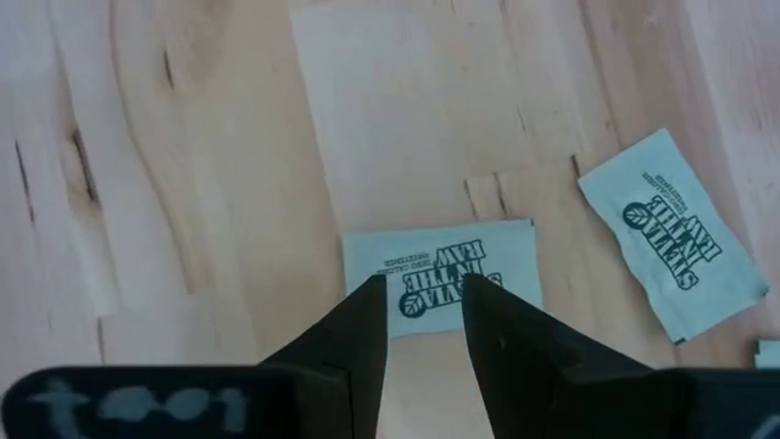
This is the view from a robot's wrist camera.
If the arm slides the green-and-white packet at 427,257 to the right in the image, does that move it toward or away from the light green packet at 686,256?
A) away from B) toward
B) toward
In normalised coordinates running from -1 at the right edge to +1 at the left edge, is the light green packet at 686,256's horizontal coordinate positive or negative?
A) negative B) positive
A) negative
